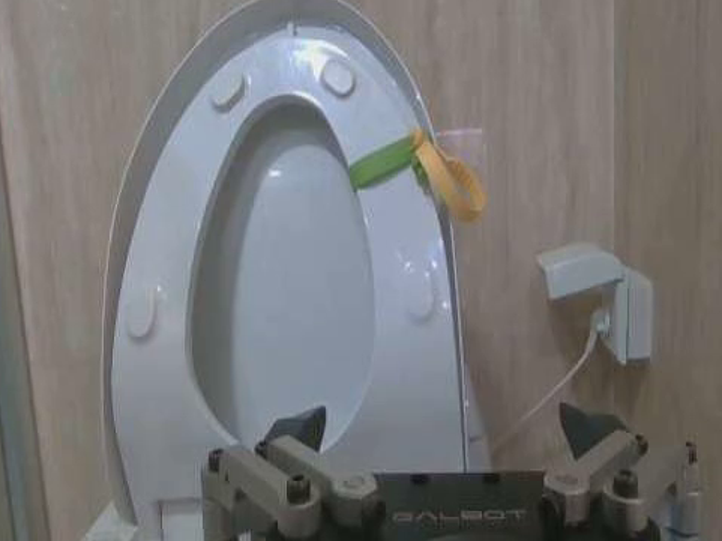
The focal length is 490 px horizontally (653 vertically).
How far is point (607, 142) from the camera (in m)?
0.797
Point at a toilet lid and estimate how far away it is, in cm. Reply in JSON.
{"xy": [273, 290], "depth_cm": 55.2}
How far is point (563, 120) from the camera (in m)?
0.799
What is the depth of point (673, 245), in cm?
69.8
